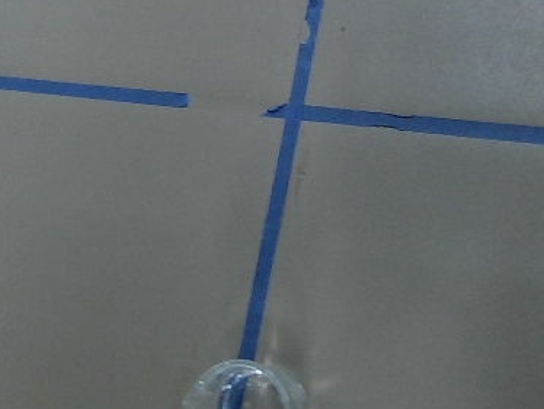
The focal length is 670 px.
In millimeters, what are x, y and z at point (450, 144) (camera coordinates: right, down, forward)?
(102, -34, 386)

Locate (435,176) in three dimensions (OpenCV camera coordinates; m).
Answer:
(0.093, -0.016, 0.384)

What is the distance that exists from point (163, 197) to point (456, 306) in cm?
18.6

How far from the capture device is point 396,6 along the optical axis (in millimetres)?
412

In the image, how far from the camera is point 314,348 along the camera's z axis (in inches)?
14.94

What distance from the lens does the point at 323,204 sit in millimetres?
396

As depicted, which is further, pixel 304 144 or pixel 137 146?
pixel 137 146

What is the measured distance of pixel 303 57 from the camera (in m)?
0.42

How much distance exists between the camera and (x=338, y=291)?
0.38m

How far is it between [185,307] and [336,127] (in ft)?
0.46

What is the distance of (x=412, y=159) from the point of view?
0.39m

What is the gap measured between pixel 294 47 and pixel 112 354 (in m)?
0.22

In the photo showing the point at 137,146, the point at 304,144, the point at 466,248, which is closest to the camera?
the point at 466,248

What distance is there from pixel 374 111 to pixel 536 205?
10.5cm

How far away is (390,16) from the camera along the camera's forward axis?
412 mm

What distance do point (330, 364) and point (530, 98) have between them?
0.612 ft

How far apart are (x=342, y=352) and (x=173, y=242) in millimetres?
121

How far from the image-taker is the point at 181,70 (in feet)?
1.44

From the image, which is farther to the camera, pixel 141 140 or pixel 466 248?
pixel 141 140

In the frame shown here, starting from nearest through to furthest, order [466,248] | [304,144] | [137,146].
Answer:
[466,248], [304,144], [137,146]

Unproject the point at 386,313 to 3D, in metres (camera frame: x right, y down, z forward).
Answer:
(0.063, 0.060, 0.375)

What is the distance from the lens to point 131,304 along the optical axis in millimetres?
412

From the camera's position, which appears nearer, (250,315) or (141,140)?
(250,315)
